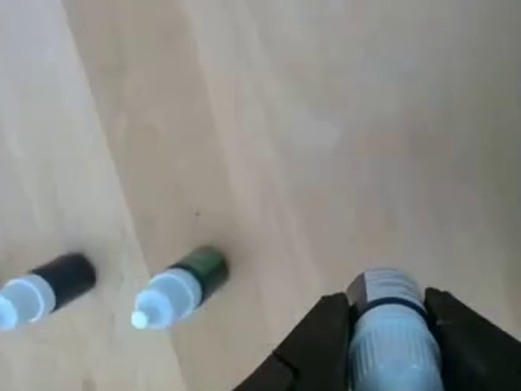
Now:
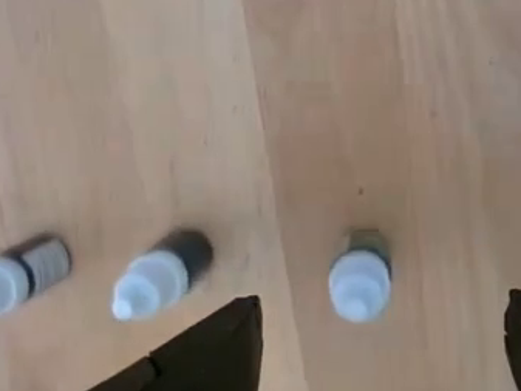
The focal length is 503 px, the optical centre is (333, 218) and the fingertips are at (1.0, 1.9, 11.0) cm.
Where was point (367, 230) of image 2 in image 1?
[208, 244]
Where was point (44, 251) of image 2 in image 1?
out of view
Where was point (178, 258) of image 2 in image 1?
[44, 279]
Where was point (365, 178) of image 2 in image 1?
[200, 204]
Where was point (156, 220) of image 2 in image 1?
[50, 247]
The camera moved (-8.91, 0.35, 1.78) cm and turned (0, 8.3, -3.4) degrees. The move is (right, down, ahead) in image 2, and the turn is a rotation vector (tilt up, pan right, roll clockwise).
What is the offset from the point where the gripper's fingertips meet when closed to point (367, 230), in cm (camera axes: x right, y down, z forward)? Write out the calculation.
Match in image 1: (208, 244)
Lens distortion: small
Corrected for the turn = (208, 244) rotated by (0, -8.3, 3.4) degrees = (126, 235)
Shift in x = 126 − 367 = -241 px
Pixels from centre = 126 − 333 = -207 px
Depth = (focal length × move right − pixels from centre × move ahead) ÷ shift = (503 × (-8.91) − (-207) × 1.78) ÷ (-241) = (-4481.73 − (-368.46)) ÷ (-241) = -4113.27 ÷ (-241) = 17.1 cm
Right of the camera = (x − centre x) × depth ÷ focal length = (367 − 333) × 17.1 ÷ 503 = 1.2 cm
Down from the camera = (y − centre y) × depth ÷ focal length = (230 − 218) × 17.1 ÷ 503 = 0.4 cm
From the fingertips = (right, down, depth) − fingertips = (1.2, 0.4, 17.1) − (1.0, 1.9, 11.0) = (0.2, -1.5, 6.1) cm
Between the fingers? no
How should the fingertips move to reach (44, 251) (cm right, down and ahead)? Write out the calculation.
Match in image 1: out of view, so can't triangulate
Depth ≈ 17.1 cm
Right of the camera ≈ -10.0 cm
Down from the camera ≈ 1.1 cm
From the fingertips = (right, down, depth) − fingertips = (-10.0, 1.1, 17.1) − (1.0, 1.9, 11.0) = (-11.0, -0.8, 6.1) cm
Between the fingers? no
